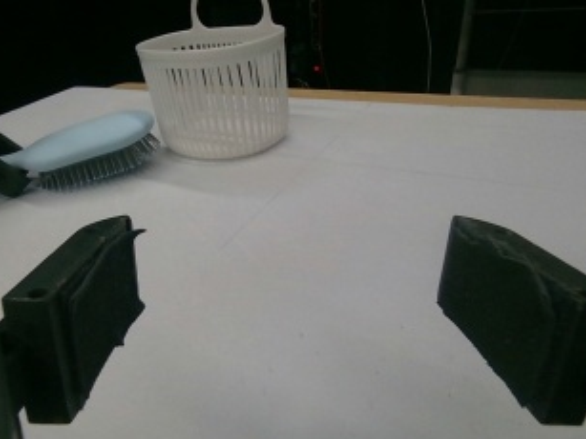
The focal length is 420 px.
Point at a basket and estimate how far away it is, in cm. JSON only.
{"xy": [214, 69], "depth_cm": 31.5}
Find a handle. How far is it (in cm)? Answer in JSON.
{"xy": [197, 25], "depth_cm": 40.5}
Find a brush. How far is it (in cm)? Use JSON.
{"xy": [100, 147], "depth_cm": 33.7}
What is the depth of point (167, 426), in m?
0.160
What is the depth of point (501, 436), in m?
0.142
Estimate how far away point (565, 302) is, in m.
0.066
